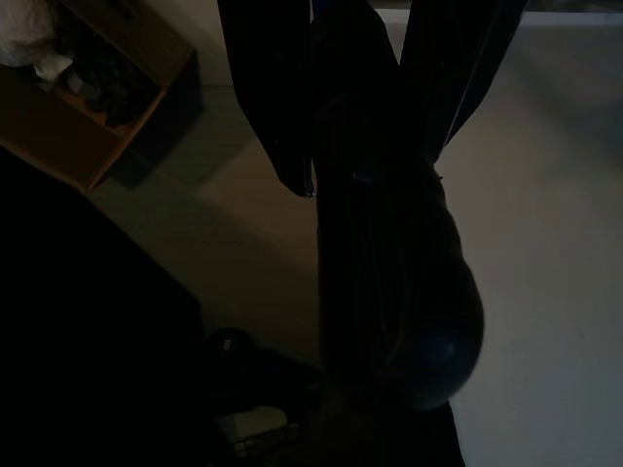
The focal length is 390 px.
[request] What depth does the camera see the spot at (27,155) at?
[reply] About 59.1 centimetres
[request] Is it more than 15 centimetres from the camera to the spot at (540,291)? Yes or no?
[reply] Yes
[request] how about the spot at (27,79), is it farther than 50 centimetres from the camera
Yes or no?
[reply] Yes
